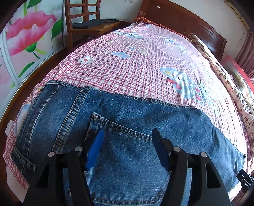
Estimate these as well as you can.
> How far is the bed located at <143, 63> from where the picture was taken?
263 mm
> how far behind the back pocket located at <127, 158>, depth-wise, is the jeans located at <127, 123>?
26 mm
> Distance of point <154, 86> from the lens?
216 mm
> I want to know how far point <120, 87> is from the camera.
188 mm
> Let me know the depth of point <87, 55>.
232 mm
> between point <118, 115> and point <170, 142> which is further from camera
Point <118, 115>
